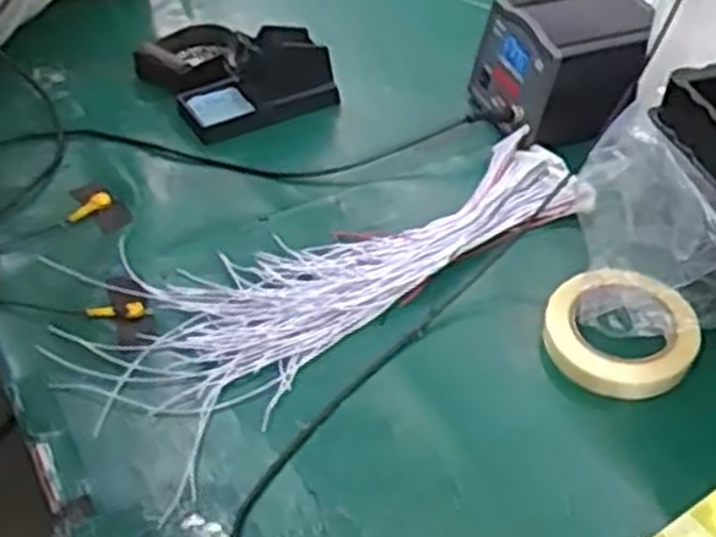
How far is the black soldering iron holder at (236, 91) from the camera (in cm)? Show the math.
Opposite edges: (141, 79), (305, 28)
Physical size ≈ 18.1 cm
Apparent size = √((305 − 141)² + (79 − 28)²) = 172 px
Focal length ≈ 930 px
Depth = focal length × physical size / apparent size = 930 × 18.1 / 172 = 97.9 cm
